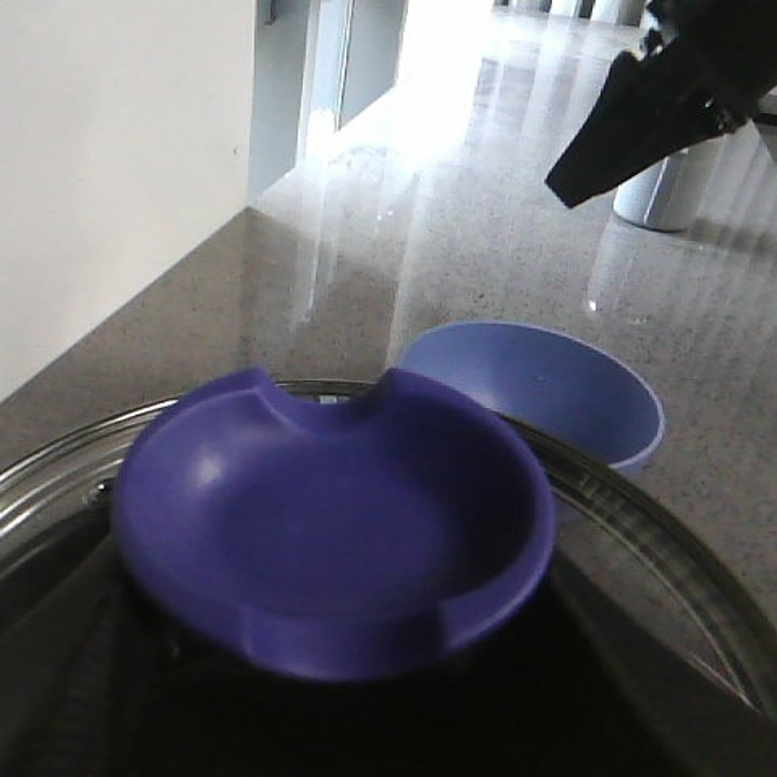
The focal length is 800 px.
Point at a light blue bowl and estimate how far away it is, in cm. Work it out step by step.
Location: (546, 379)
Edges: (435, 328), (663, 434)
Size in the image = sqrt((663 - 435)^2 + (434 - 328)^2) = 251 px
Real size: about 14.9 cm
Depth = focal length * real size / size in the image = 800 * 14.9 / 251 = 47.5 cm
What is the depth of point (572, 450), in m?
0.180
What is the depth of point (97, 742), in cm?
8.3
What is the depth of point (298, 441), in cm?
11.3
